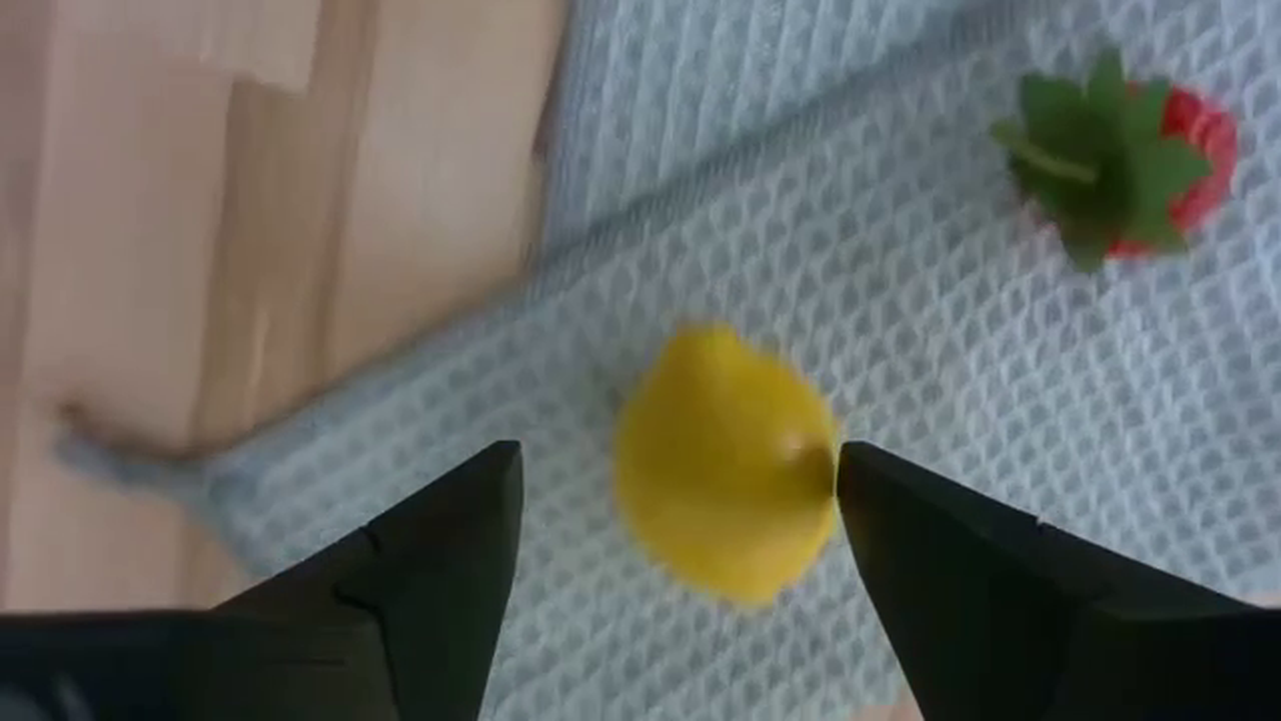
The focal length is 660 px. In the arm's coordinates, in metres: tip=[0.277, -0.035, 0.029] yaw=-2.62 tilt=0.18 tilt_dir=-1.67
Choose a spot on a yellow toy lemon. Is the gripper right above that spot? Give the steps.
Yellow toy lemon: at (725, 465)
Going straight down, the gripper lands at: (684, 444)
Error right in the picture ≈ 0.007 m
Error up in the picture ≈ -0.004 m
Picture right, in the arm's axes = (cos(yaw), sin(yaw)) = (cos(-2.62), sin(-2.62)) = (-0.867, -0.498)
Picture up, in the arm's axes = (-sin(yaw), cos(yaw)) = (0.498, -0.867)
Move = error right · picture right + error up · picture up = 0.007 · (-0.867, -0.498) + (-0.004) · (0.498, -0.867) = (-0.008, 0.000) m
Target = tip + move = (0.277, -0.035) + (-0.008, 0.000) = (0.269, -0.035) m
Length of the move = √((-0.008)² + 0.000²) = 0.008 m
Lined up (within 0.02 m)? 0.008 < 0.02, so yes
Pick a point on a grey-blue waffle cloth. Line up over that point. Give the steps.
Grey-blue waffle cloth: at (961, 341)
Going straight down, the gripper lands at: (684, 444)
Error right in the picture ≈ 0.076 m
Error up in the picture ≈ 0.010 m
Picture right, in the arm's axes = (cos(yaw), sin(yaw)) = (cos(-2.62), sin(-2.62)) = (-0.867, -0.498)
Picture up, in the arm's axes = (-sin(yaw), cos(yaw)) = (0.498, -0.867)
Move = error right · picture right + error up · picture up = 0.076 · (-0.867, -0.498) + 0.010 · (0.498, -0.867) = (-0.061, -0.047) m
Target = tip + move = (0.277, -0.035) + (-0.061, -0.047) = (0.216, -0.082) m
Length of the move = √((-0.061)² + (-0.047)²) = 0.077 m
Lined up before moving (within 0.02 m)? 0.077 ≥ 0.02, so no
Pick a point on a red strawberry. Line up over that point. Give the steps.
Red strawberry: at (1115, 145)
Going straight down, the gripper lands at: (684, 444)
Error right in the picture ≈ 0.088 m
Error up in the picture ≈ 0.055 m
Picture right, in the arm's axes = (cos(yaw), sin(yaw)) = (cos(-2.62), sin(-2.62)) = (-0.867, -0.498)
Picture up, in the arm's axes = (-sin(yaw), cos(yaw)) = (0.498, -0.867)
Move = error right · picture right + error up · picture up = 0.088 · (-0.867, -0.498) + 0.055 · (0.498, -0.867) = (-0.049, -0.092) m
Target = tip + move = (0.277, -0.035) + (-0.049, -0.092) = (0.228, -0.127) m
Length of the move = √((-0.049)² + (-0.092)²) = 0.104 m
Lined up before moving (within 0.02 m)? 0.104 ≥ 0.02, so no
